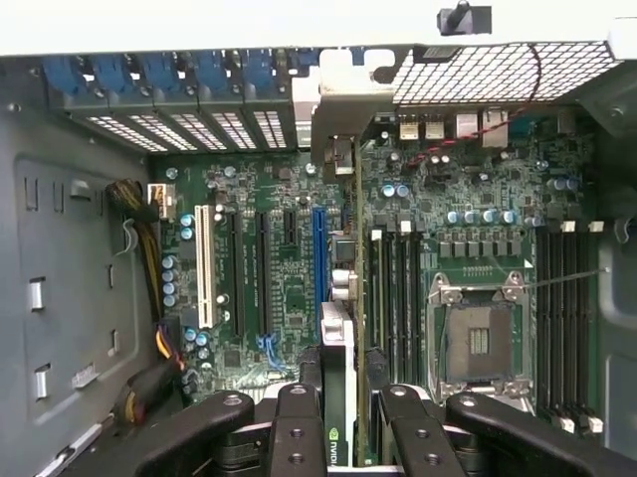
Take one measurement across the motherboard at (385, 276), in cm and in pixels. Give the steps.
Real size ≈ 31.3 cm
Opposite edges: (163, 290), (595, 264)
Size in the image = √((595 - 163)² + (290 - 264)²) = 433 px
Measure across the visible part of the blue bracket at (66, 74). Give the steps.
Real size ≈ 1.4 cm
Opposite edges: (48, 80), (79, 70)
Size in the image = √((79 - 48)² + (80 - 70)²) = 33 px
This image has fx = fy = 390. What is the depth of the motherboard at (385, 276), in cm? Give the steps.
Distance from the camera = focal length × real size / size in the image = 390 × 31.3 / 433 = 28.2 cm
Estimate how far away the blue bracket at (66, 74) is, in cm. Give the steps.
Distance from the camera = focal length × real size / size in the image = 390 × 1.4 / 33 = 16.5 cm
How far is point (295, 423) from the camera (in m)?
0.09
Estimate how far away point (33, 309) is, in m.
0.16
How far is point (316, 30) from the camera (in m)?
0.13
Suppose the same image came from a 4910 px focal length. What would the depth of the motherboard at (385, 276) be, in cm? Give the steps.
Distance from the camera = focal length × real size / size in the image = 4910 × 31.3 / 433 = 354.9 cm
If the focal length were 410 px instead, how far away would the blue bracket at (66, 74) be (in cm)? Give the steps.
Distance from the camera = focal length × real size / size in the image = 410 × 1.4 / 33 = 17.4 cm
